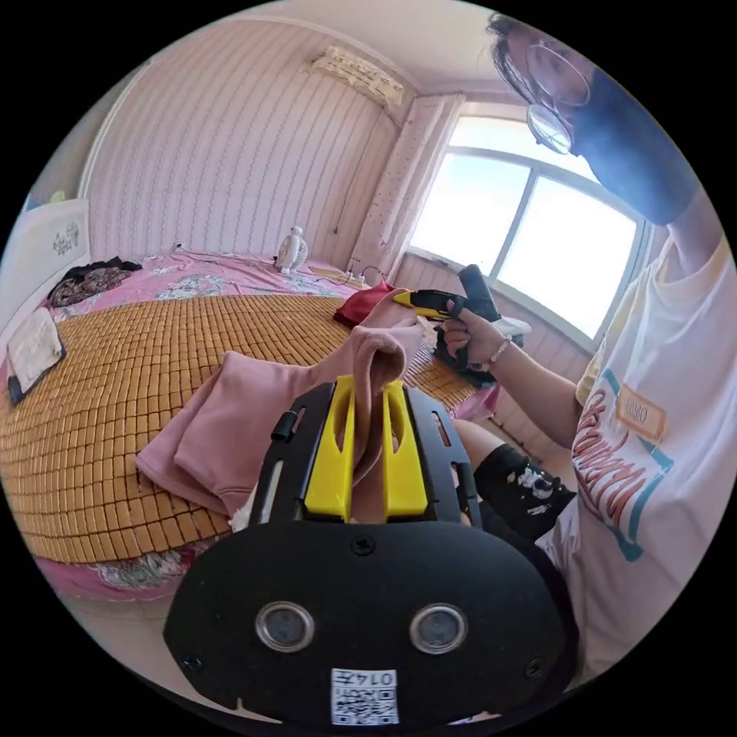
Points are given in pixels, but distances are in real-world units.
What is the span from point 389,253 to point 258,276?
4.301 ft

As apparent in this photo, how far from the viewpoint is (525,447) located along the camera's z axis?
1.489m

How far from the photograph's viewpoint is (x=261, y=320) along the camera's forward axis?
67.7 cm

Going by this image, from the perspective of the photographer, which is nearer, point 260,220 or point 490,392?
point 490,392

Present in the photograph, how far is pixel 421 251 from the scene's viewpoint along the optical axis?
193.6 centimetres

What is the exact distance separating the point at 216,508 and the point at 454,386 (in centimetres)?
73.6

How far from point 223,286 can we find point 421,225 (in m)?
1.986

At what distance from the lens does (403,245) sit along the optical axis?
1825 millimetres

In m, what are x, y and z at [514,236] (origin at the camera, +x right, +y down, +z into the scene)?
(1.216, -1.185, 1.349)

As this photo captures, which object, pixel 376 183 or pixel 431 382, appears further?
pixel 376 183

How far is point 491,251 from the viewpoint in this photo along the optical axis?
1.541 metres

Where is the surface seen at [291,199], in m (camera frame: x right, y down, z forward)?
(-0.733, -1.620, 1.508)

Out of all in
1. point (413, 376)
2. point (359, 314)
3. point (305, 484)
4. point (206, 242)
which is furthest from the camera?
point (206, 242)

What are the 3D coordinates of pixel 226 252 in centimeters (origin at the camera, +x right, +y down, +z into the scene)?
(-127.8, -109.4, 145.8)

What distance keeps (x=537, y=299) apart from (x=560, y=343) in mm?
411

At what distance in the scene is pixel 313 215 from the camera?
1.745m

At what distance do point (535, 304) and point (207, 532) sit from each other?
2.084m

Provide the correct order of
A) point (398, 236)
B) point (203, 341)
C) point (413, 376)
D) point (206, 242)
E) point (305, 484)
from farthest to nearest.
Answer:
point (398, 236) → point (206, 242) → point (413, 376) → point (203, 341) → point (305, 484)

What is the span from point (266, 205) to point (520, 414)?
9.217 ft

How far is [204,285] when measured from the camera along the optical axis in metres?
0.779

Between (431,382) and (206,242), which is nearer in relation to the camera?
(431,382)

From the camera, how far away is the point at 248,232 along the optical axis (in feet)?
4.869

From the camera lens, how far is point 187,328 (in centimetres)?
49.8
